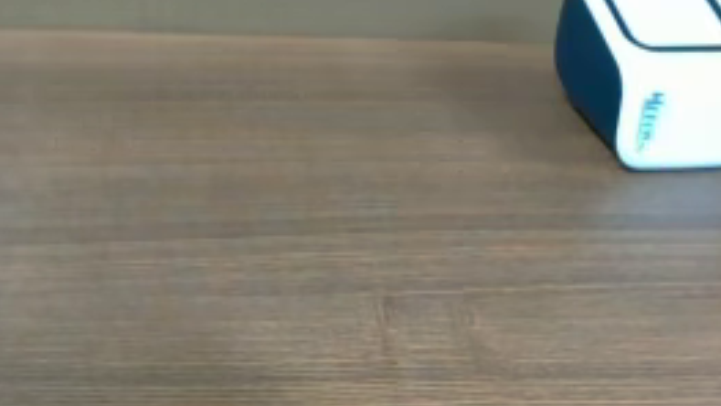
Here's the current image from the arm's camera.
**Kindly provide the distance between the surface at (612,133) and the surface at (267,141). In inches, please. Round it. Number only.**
7

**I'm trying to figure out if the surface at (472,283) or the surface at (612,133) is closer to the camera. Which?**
surface at (472,283)

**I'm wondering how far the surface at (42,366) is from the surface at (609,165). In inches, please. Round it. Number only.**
13

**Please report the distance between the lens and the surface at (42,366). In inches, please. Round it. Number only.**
13

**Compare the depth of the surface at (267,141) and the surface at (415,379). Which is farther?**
surface at (267,141)

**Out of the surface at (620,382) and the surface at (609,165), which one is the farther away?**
surface at (609,165)

